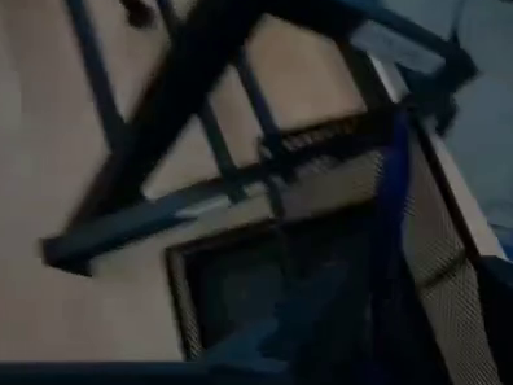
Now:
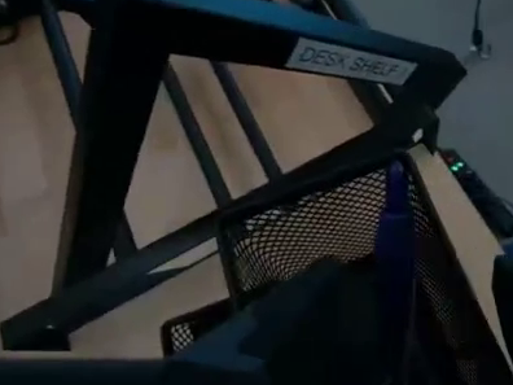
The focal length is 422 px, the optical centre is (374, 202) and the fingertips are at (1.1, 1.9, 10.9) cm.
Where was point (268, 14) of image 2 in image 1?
out of view
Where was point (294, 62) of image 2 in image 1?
[356, 40]
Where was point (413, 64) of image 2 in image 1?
[442, 58]
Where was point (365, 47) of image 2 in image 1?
[411, 37]
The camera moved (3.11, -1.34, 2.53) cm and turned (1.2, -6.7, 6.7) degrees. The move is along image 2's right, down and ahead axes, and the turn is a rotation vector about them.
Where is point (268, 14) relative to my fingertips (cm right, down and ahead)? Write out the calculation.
Same point in image 1: out of view, so can't triangulate
Depth by eye ≈ 13.4 cm
Right of the camera = (x - centre x) · depth / focal length = (268 - 374) · 13.4 / 422 = -3.4 cm
Down from the camera = (y - centre y) · depth / focal length = (14 - 202) · 13.4 / 422 = -6.0 cm
From the fingertips = (right, down, depth) - fingertips = (-3.4, -6.0, 13.4) - (1.1, 1.9, 10.9) = (-4.5, -7.9, 2.5) cm
Would the fingertips close on that exact spot? no
